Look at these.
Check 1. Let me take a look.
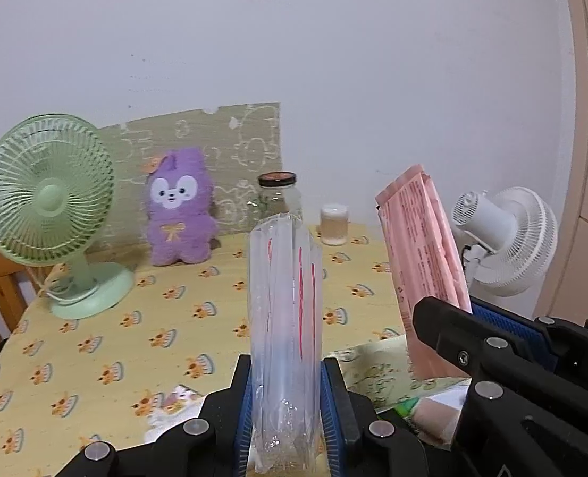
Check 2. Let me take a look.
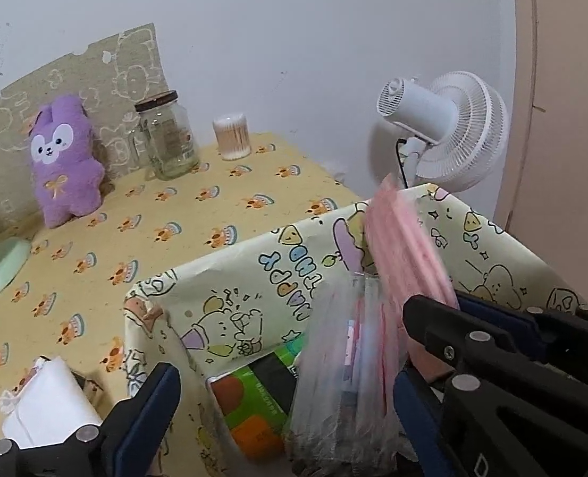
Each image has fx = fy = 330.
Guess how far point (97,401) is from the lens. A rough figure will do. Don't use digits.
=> Twenty centimetres.
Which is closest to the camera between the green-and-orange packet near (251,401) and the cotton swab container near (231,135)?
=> The green-and-orange packet.
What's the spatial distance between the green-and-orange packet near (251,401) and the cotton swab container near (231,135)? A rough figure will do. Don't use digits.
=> Forty-five centimetres.
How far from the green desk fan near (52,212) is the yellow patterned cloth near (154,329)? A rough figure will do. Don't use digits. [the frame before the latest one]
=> Twenty-two centimetres.
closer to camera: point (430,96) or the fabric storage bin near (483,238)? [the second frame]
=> The fabric storage bin near (483,238).
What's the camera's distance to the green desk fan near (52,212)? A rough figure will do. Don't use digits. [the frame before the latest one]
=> Thirty-four centimetres.
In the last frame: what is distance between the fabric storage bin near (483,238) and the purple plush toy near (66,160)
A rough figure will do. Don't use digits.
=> Fifty-six centimetres.
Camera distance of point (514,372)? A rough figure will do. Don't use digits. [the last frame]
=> Six centimetres.
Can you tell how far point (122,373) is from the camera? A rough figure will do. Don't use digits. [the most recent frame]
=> Twenty-two centimetres.
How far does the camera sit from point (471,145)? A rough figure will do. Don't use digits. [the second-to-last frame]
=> Seventy-eight centimetres.
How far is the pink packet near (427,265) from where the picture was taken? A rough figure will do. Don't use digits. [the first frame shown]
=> Thirteen centimetres.
